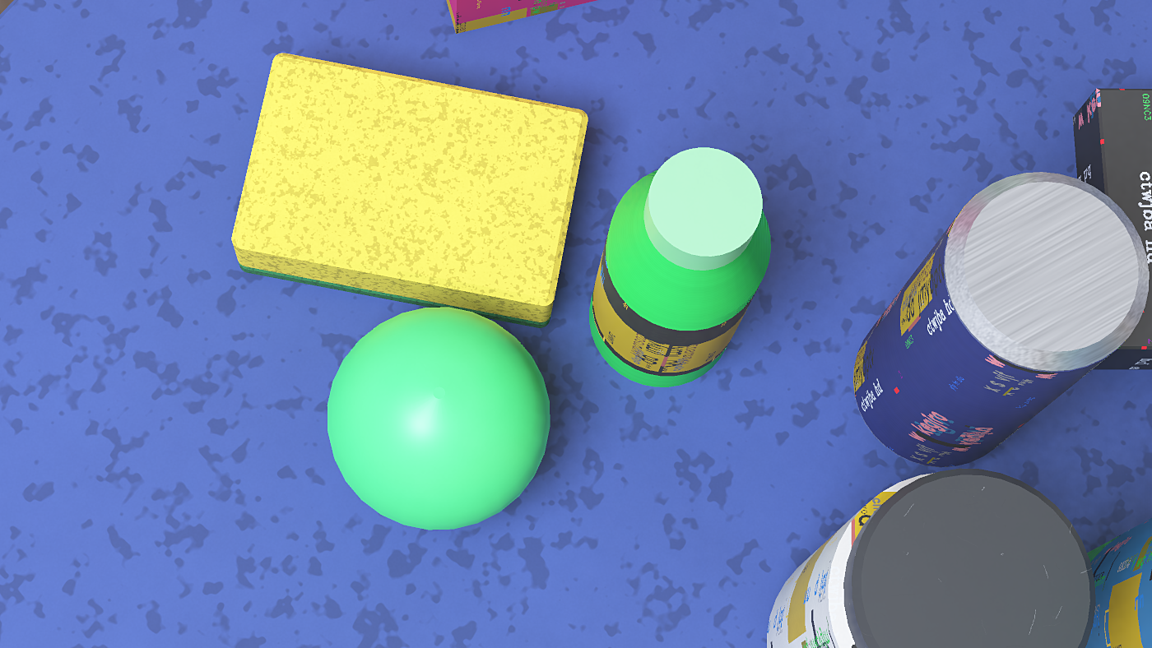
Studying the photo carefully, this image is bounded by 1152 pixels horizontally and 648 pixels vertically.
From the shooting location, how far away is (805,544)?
66.5cm

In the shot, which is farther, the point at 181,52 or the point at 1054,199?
the point at 181,52

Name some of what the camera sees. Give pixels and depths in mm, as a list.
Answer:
- sponge (409,190): 656 mm
- ball (438,418): 602 mm

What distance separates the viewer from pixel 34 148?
68.2cm

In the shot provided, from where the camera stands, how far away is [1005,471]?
2.215 ft

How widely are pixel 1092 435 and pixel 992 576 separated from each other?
161mm

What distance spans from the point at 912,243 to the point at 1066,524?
0.173 meters

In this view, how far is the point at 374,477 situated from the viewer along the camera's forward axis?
612 mm

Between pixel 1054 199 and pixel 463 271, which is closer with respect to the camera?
pixel 1054 199

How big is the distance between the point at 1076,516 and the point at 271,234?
0.262 meters

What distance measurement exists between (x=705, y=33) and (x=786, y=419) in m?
0.130

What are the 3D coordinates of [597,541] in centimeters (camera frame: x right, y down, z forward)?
(0.7, 6.6, 66.1)

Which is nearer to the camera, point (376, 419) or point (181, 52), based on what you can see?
point (376, 419)

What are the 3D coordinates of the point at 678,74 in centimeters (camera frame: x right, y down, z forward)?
(3.3, -8.1, 70.2)

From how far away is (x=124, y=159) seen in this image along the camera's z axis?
683mm

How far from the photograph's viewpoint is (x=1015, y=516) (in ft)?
1.760

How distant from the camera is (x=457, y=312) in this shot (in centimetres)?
62.8

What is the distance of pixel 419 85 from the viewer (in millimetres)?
665
